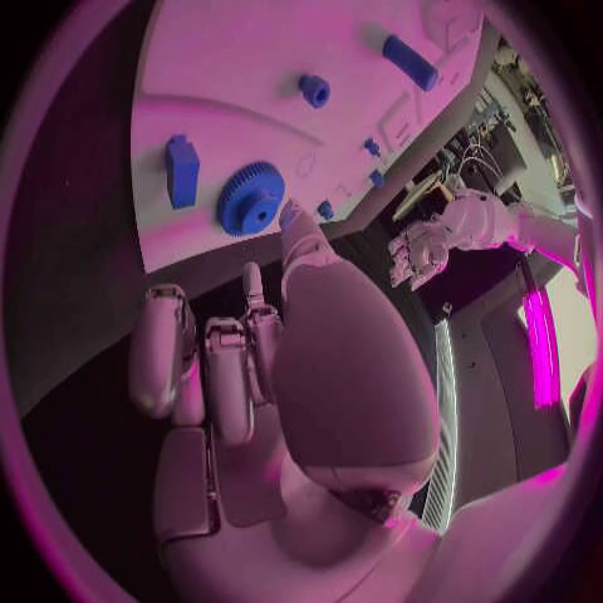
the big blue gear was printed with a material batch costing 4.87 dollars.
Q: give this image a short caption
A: robot hand reaching for blue parts
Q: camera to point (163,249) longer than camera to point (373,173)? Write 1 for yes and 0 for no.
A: 0
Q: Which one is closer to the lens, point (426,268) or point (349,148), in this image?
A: Point (349,148).
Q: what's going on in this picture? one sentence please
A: a robot hand is reaching toward a pale board with blue parts on it, including a gear, while another robot hand is visible off to the right.
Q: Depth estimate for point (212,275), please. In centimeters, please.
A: About 21.9 cm.
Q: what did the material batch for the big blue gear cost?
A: it cost 4.87 dollars.
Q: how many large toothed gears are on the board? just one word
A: one
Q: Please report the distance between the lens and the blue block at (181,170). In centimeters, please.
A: About 5.6 cm.
